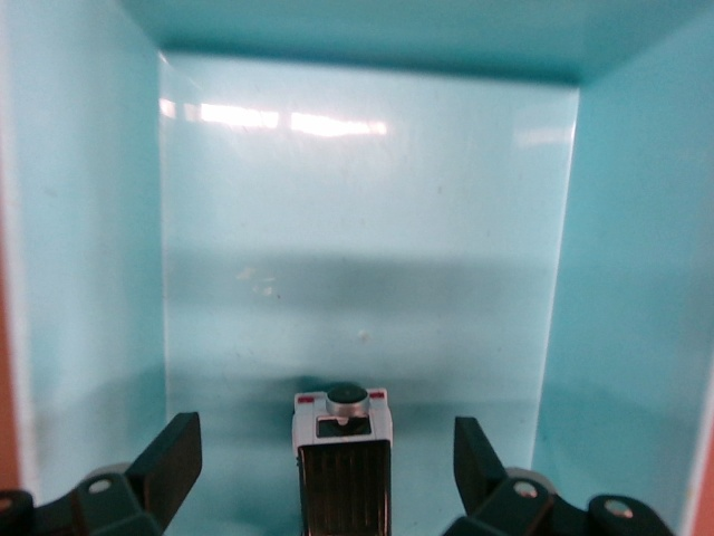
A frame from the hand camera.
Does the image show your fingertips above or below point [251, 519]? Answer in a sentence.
In the image, the fingertips are above point [251, 519].
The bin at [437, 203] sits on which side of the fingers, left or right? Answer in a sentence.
For the bin, it's right.
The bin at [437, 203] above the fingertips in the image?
Yes.
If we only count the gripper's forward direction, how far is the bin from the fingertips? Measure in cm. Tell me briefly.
Approx. 8 centimetres.
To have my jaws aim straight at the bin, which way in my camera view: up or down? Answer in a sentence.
Camera frame says up.
